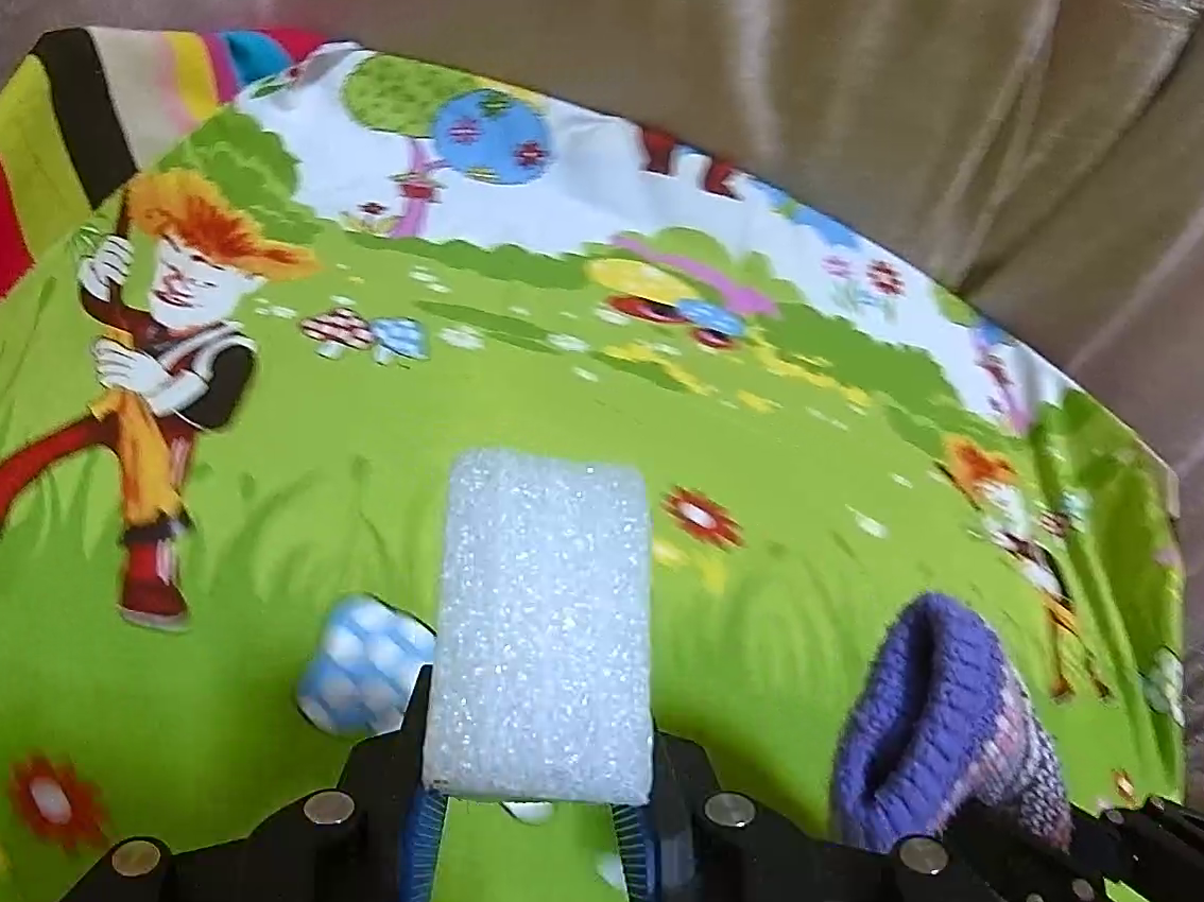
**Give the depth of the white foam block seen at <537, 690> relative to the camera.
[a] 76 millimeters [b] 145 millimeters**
[a]

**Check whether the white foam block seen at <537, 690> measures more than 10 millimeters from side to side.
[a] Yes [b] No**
[a]

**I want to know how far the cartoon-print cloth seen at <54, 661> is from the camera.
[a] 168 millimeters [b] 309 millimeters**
[a]

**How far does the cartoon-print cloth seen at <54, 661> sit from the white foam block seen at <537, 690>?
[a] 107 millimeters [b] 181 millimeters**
[b]

